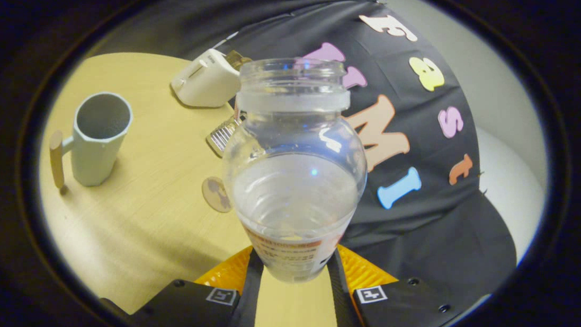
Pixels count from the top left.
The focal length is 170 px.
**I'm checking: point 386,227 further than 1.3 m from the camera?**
no

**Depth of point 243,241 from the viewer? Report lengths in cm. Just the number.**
28.9

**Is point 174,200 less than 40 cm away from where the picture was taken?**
yes

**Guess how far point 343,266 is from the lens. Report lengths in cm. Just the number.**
9.4

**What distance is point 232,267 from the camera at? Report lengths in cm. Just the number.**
9.4

